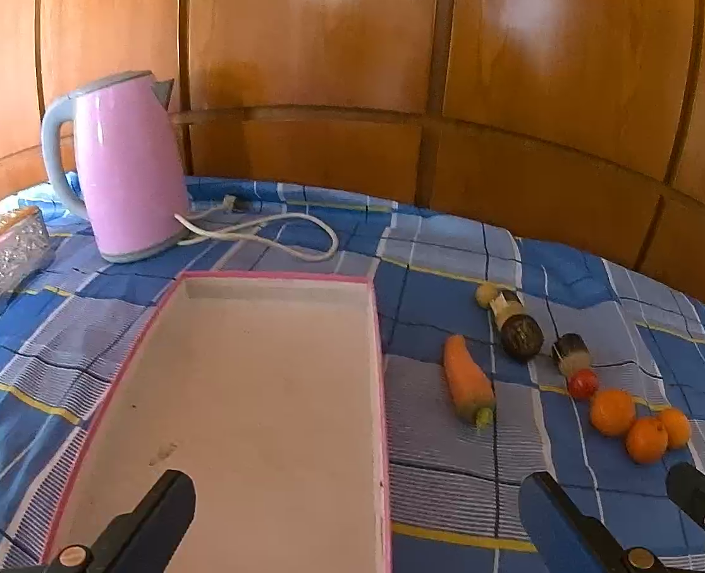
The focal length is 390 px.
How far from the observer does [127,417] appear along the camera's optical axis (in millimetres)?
239

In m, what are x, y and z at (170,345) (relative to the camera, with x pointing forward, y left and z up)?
(0.308, 0.158, -0.046)

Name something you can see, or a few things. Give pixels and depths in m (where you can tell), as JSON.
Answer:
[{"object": "white cord", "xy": [255, 237]}, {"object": "silver patterned box", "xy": [1, 259]}, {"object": "small red tomato", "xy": [582, 384], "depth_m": 0.288}, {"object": "pink-rimmed tray", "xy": [384, 398]}, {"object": "carrot", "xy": [468, 382], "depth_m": 0.274}, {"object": "dark round fruit", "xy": [523, 336], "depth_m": 0.326}]

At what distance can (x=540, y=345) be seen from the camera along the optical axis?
33.0cm

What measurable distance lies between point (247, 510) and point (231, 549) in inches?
1.09

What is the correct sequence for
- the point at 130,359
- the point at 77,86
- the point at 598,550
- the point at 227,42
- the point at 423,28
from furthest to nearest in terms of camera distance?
the point at 77,86 → the point at 227,42 → the point at 423,28 → the point at 130,359 → the point at 598,550

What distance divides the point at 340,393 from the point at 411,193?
0.381 metres

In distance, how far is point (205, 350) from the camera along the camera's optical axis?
12.17 inches

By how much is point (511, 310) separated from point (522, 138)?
287 mm

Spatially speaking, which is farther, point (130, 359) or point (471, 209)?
point (471, 209)

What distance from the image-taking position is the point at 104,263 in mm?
449

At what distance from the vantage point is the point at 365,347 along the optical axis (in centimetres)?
32.3

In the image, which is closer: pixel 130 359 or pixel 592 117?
pixel 130 359

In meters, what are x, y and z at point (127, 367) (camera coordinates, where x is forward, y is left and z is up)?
(0.255, 0.171, -0.055)

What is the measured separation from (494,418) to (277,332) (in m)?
0.195

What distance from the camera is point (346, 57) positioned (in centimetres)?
48.2

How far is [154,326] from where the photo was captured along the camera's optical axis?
0.301m

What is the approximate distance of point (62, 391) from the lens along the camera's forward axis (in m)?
0.257
